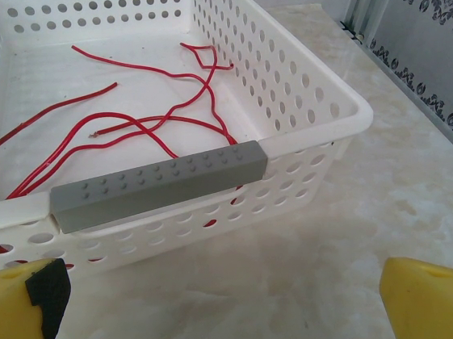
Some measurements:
From the wrist camera's point of view, how high or low is the grey perforated bar located at <86, 203> relative to the gripper's aim in centimetres? Digits only. Count down as positive.
=> -1.2
How far left or right should I steer the arm to line up with the white basket located at <282, 100> in centimetres? Digits only. Positive means left.
=> -4.0
From the wrist camera view, is the grey perforated bar located at <86, 203> on the gripper's left side?
=> Yes.
